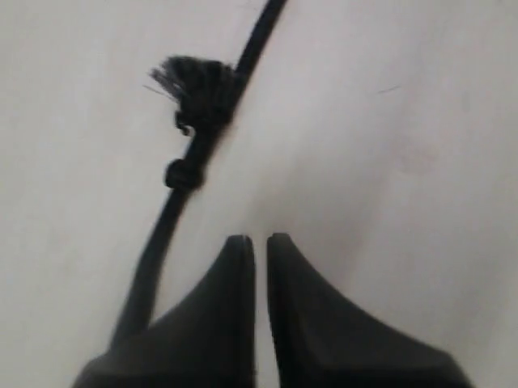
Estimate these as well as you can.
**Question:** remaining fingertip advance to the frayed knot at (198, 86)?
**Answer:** 107 mm

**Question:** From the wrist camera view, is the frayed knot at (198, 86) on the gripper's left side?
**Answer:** Yes

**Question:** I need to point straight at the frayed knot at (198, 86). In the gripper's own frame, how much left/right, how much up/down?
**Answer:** Left by 32 mm; up by 43 mm

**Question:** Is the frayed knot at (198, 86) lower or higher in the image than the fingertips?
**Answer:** Higher

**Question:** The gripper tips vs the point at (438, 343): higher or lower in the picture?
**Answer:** Higher

